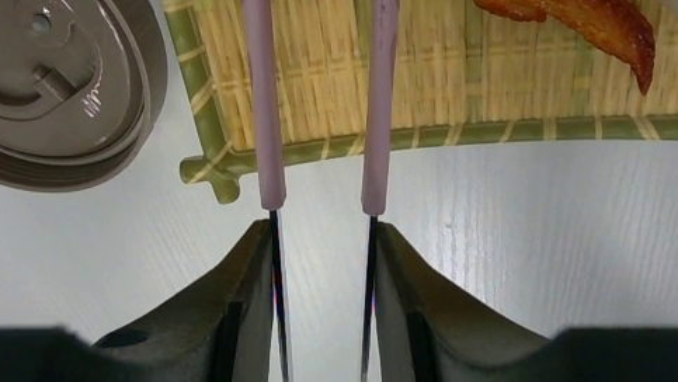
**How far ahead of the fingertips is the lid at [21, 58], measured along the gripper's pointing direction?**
Roughly 8.2 centimetres.

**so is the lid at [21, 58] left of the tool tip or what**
Yes.

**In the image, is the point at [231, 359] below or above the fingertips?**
Below.

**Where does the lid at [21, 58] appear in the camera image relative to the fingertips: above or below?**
Above.

